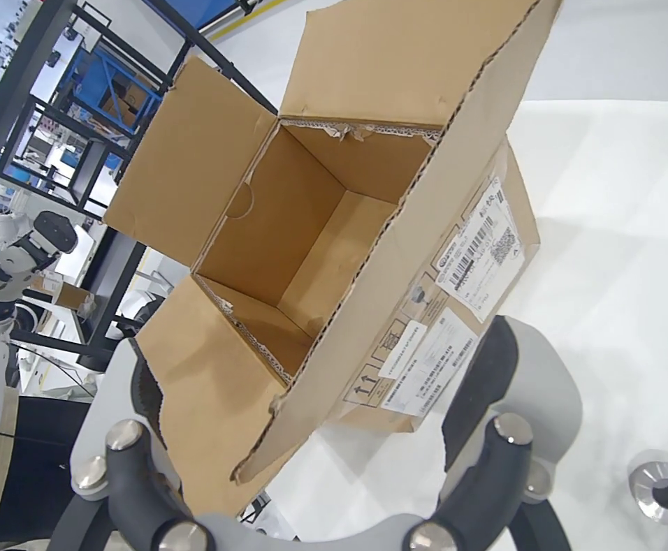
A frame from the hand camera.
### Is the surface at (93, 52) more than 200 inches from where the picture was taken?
no

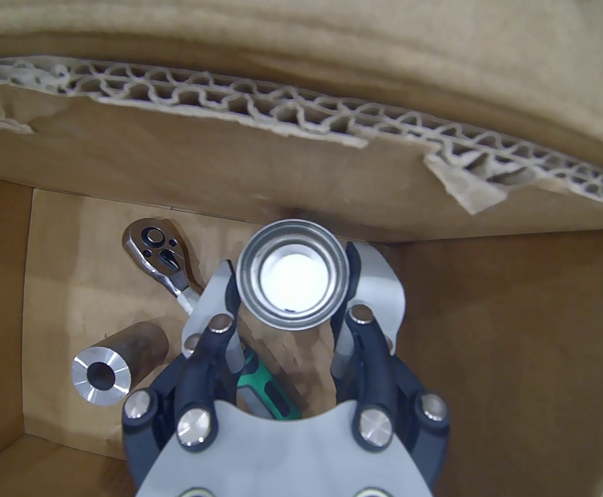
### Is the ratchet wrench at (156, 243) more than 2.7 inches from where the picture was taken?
yes

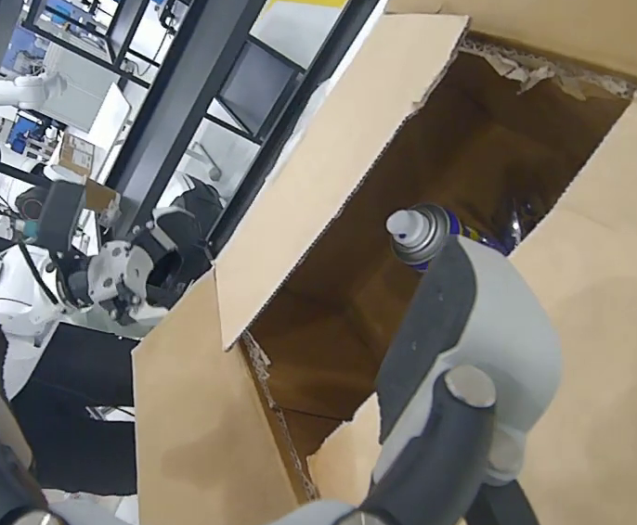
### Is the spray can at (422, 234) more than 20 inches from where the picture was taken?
no

